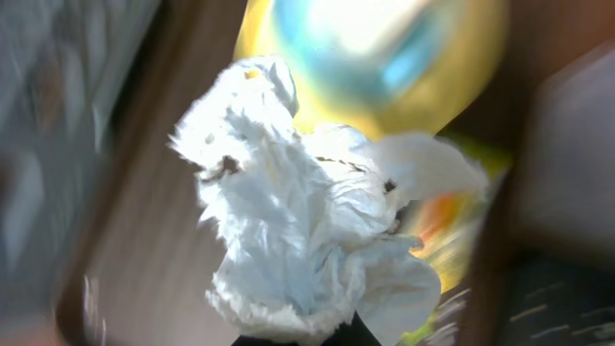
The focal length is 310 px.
The depth of the white tissue is 2.9 inches.
